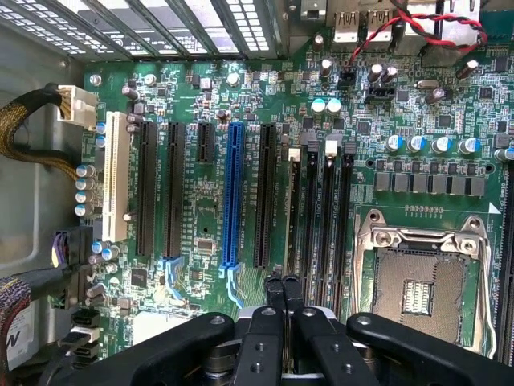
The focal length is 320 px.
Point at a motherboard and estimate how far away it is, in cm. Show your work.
Position in the image: (359, 181)
Endpoints: (82, 200), (506, 199)
Size in pixels = sqrt((506 - 82)^2 + (200 - 199)^2) = 424 px
Real size: about 26.9 cm
Distance = focal length * real size / size in pixels = 320 * 26.9 / 424 = 20.3 cm
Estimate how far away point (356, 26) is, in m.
0.176
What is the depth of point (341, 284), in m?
0.195
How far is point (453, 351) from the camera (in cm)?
8.4
